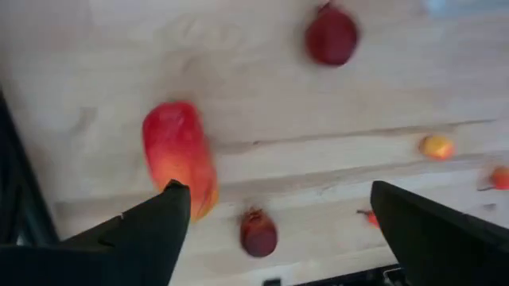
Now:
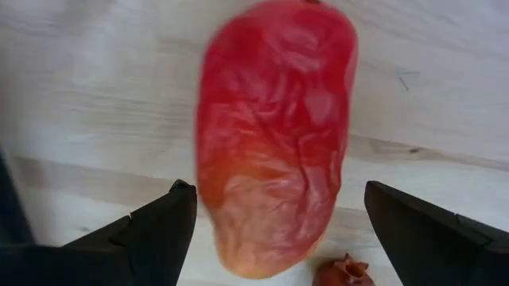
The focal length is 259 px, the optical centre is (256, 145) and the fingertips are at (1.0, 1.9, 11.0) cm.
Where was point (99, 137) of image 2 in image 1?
[100, 176]
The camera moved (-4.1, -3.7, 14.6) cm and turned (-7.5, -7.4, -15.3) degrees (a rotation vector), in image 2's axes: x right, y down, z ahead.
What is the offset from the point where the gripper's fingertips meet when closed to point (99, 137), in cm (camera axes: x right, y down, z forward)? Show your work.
Match in image 1: (100, 176)
Lens distortion: small
With the camera's turn undone = (100, 176) rotated by (7.5, 7.4, 15.3) degrees = (144, 106)
Shift in x = 144 - 99 = 45 px
Pixels from centre = 144 - 256 = -112 px
Depth = (focal length * move right - pixels from centre * move ahead) / shift = (259 * (-4.1) - (-112) * 14.6) / 45 = (-1061.9 - (-1635.2)) / 45 = 573.3 / 45 = 12.7 cm
Right of the camera = (x - centre x) * depth / focal length = (99 - 256) * 12.7 / 259 = -7.7 cm
Down from the camera = (y - centre y) * depth / focal length = (137 - 145) * 12.7 / 259 = -0.4 cm
From the fingertips = (right, down, depth) - fingertips = (-7.7, -0.4, 12.7) - (1.0, 1.9, 11.0) = (-8.7, -2.3, 1.7) cm
Between the fingers? no
